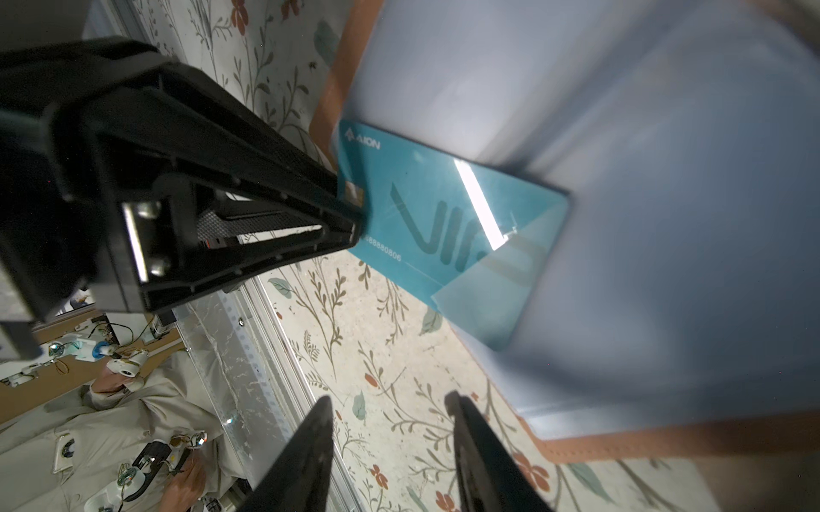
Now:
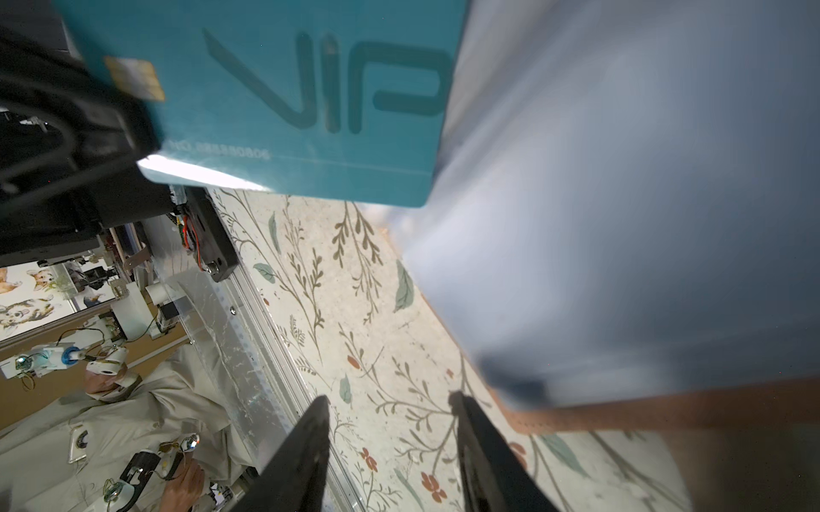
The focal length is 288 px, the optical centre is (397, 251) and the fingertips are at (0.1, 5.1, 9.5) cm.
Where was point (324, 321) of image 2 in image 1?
[342, 338]
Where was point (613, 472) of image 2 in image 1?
[637, 497]
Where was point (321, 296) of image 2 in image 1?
[342, 314]
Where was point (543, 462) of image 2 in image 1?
[567, 486]
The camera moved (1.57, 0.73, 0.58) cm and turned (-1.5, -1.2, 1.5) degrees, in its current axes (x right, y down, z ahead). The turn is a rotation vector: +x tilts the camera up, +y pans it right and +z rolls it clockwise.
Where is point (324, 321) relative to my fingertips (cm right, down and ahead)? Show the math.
In image 1: (342, 338)
Lens distortion: small
With the camera's turn undone = (342, 338) rotated by (1.5, 1.2, -1.5) degrees = (351, 331)
Parallax in x = 351 - 324 = 27 px
Pixels from centre = 351 - 397 = -46 px
Depth = (focal length * move right - pixels from centre * move ahead) / parallax = (288 * 1.57 - (-46) * 0.58) / 27 = (452.16 - (-26.68)) / 27 = 478.84 / 27 = 17.7 cm
Right of the camera ~ -4.5 cm
Down from the camera ~ 4.0 cm
From the fingertips = (right, down, depth) - fingertips = (-4.5, 4.0, 17.7) - (0.1, 5.1, 9.5) = (-4.6, -1.1, 8.2) cm
Is that point where the fingertips would close? no
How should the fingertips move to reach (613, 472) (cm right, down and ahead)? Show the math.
In image 1: (637, 497)
Lens distortion: small
With the camera's turn undone = (637, 497) rotated by (1.5, 1.2, -1.5) degrees = (648, 482)
Parallax in x = 648 - 613 = 35 px
Pixels from centre = 648 - 397 = 251 px
Depth = (focal length * move right - pixels from centre * move ahead) / parallax = (288 * 1.57 - 251 * 0.58) / 35 = (452.16 - 145.58) / 35 = 306.58 / 35 = 8.8 cm
Right of the camera ~ 6.6 cm
Down from the camera ~ 6.3 cm
From the fingertips = (right, down, depth) - fingertips = (6.6, 6.3, 8.8) - (0.1, 5.1, 9.5) = (6.5, 1.2, -0.7) cm
Is that point where the fingertips would close? no
